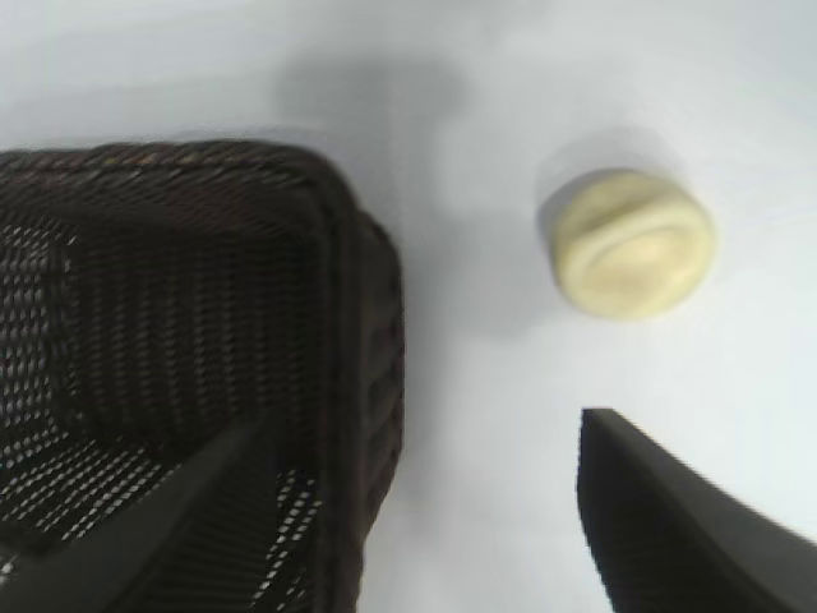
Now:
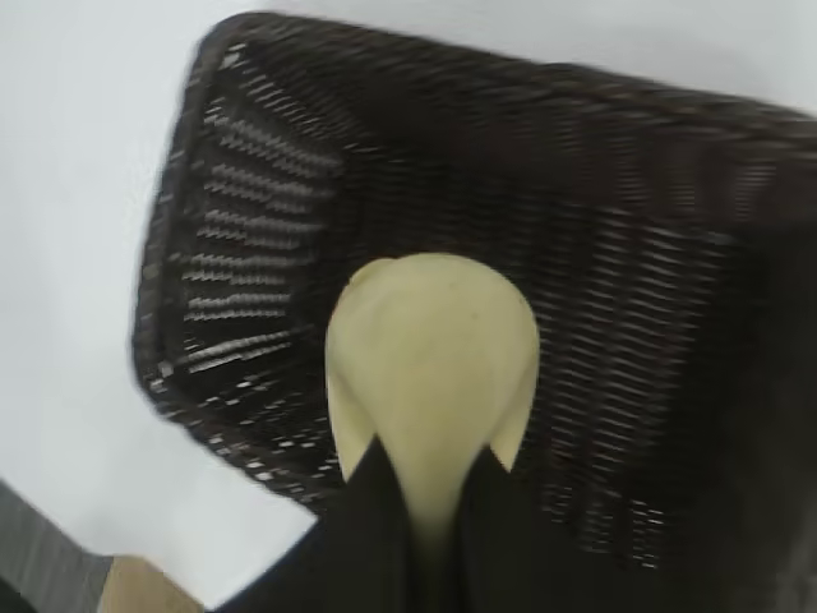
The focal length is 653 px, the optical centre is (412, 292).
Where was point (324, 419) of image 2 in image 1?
[75, 498]
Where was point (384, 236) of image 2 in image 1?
[119, 314]
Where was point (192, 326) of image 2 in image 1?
out of view
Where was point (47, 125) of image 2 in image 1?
out of view
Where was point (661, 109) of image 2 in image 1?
[169, 166]
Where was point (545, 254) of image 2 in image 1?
[247, 292]
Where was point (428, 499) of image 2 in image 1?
moved
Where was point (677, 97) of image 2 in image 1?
[178, 153]
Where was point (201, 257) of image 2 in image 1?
out of view
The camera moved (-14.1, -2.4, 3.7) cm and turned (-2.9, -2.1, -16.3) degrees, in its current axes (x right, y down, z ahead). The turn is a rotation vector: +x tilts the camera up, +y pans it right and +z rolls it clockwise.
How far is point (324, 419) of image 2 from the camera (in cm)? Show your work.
In image 1: (75, 498)
Lens distortion: small
With the camera's turn undone = (75, 498) rotated by (2.9, 2.1, 16.3) degrees = (70, 363)
Shift in x = 70 − 324 = -254 px
Pixels from centre = 70 − 412 = -342 px
Depth = (focal length × move right − pixels from centre × move ahead) ÷ shift = (653 × (-14.1) − (-342) × 3.7) ÷ (-254) = (-9207.3 − (-1265.4)) ÷ (-254) = -7941.9 ÷ (-254) = 31.3 cm
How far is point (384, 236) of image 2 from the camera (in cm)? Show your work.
In image 1: (119, 314)
Lens distortion: small
With the camera's turn undone = (119, 314) rotated by (2.9, 2.1, 16.3) degrees = (156, 203)
Shift in x = 156 − 384 = -228 px
Pixels from centre = 156 − 412 = -256 px
Depth = (focal length × move right − pixels from centre × move ahead) ÷ shift = (653 × (-14.1) − (-256) × 3.7) ÷ (-228) = (-9207.3 − (-947.2)) ÷ (-228) = -8260.1 ÷ (-228) = 36.2 cm
